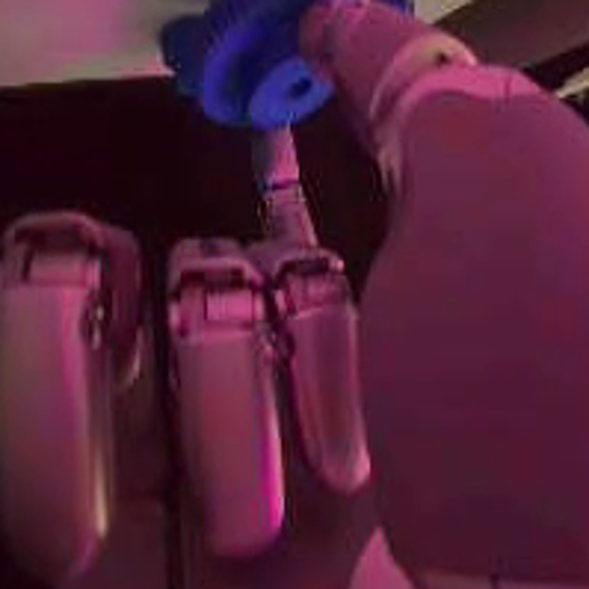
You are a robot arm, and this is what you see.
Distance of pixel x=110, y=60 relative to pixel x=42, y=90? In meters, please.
0.032 m
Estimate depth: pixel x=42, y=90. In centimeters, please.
14.4 cm
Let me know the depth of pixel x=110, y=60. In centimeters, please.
14.6 cm
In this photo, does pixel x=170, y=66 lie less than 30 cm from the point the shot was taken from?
Yes
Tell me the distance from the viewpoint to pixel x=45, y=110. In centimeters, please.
15.1 cm
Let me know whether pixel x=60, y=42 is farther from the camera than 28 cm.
No
